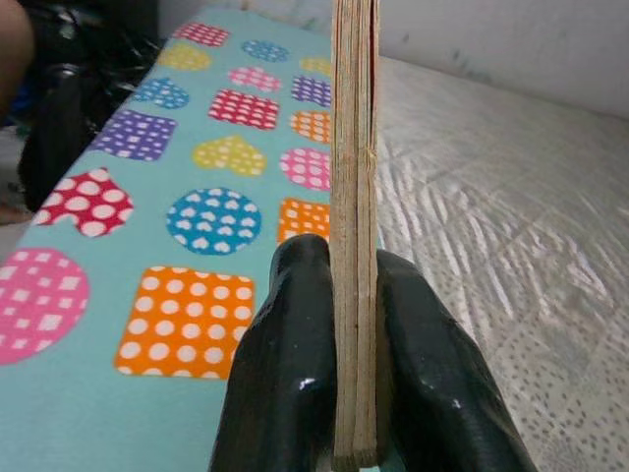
[request] If you stretched a string from point [55, 407] straight to point [95, 144], how long would it be?
[reply] 40.5 cm
[request] Say whether point [428, 133] is located less than 40 cm from the camera that shot this. Yes or no?
[reply] no
[request] Looking at this photo, what's the depth of point [277, 222]?
[reply] 58.1 cm
[request] Depth of point [115, 122] from the viewer?
[reply] 66.1 cm
[request] Tell me the depth offset from point [342, 402] to point [95, 144].
[reply] 53.7 cm
[request] how far away is point [198, 312] from the camera in this shot
[reply] 44.4 cm
[request] How far apart are point [198, 312] and point [428, 133] in real space, point to point?
[reply] 70.9 cm
